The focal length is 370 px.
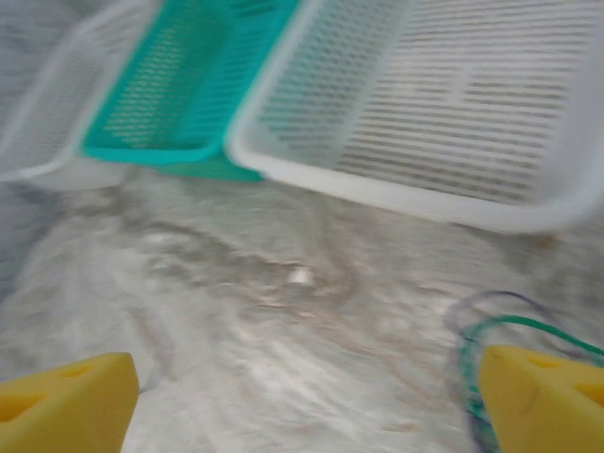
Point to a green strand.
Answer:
(545,327)

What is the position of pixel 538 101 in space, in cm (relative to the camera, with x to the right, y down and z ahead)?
(19.5, -10.4, 30.2)

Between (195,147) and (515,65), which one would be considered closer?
(515,65)

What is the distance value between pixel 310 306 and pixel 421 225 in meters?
0.120

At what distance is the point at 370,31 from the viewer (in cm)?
38.4

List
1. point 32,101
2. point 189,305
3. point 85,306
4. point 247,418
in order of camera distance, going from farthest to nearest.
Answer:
point 32,101 → point 85,306 → point 189,305 → point 247,418

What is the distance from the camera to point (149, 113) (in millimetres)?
511

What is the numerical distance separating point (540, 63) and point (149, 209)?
474 mm

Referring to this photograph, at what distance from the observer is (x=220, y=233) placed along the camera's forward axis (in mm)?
421

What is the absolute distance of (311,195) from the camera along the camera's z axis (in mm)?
382

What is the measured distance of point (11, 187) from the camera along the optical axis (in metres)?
0.635

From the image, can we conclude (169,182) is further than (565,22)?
Yes

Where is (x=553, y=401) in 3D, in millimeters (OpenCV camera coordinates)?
(46, 32, 68)

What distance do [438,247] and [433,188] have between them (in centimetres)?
5.3

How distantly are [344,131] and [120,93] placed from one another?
311 mm

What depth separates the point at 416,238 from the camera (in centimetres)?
30.9

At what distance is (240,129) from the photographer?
31.2 centimetres

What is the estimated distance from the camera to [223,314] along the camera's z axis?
0.370 metres
